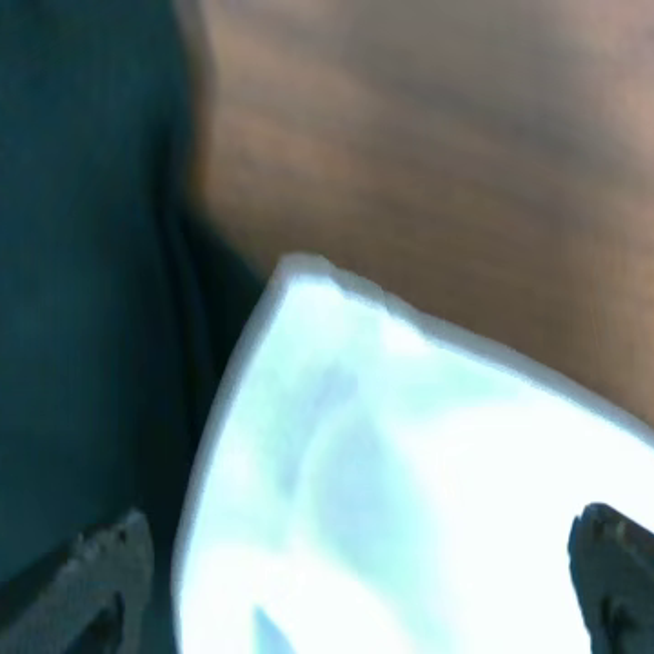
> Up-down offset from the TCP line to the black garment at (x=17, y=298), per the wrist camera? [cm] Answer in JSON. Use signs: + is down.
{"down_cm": -2.0}
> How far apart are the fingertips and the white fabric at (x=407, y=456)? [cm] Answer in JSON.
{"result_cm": 4.5}
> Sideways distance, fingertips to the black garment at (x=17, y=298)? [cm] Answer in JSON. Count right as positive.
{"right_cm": -7.8}
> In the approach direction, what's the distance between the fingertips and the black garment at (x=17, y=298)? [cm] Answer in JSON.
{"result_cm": 5.2}
